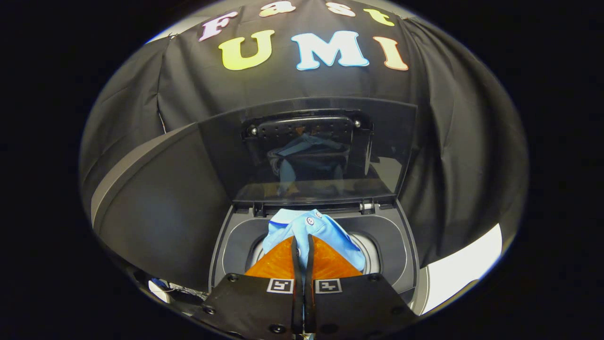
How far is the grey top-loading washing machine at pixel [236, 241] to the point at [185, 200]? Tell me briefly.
About 154 millimeters.
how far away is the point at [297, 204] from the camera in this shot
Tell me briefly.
Roughly 307 millimeters.
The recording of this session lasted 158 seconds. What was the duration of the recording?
158 seconds
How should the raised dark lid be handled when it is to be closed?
It should be lowered slowly and gently, after checking that nothing is caught beneath it.
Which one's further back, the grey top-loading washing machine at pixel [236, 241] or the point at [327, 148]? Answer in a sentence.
My answer is the grey top-loading washing machine at pixel [236, 241].
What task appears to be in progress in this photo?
A gripper appears to be loading a light blue garment into a top-loading washing machine or taking it out.
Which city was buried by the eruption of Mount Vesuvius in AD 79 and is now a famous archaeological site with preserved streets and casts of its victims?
The city was Pompeii.
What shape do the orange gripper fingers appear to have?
Triangular, tapering to a point
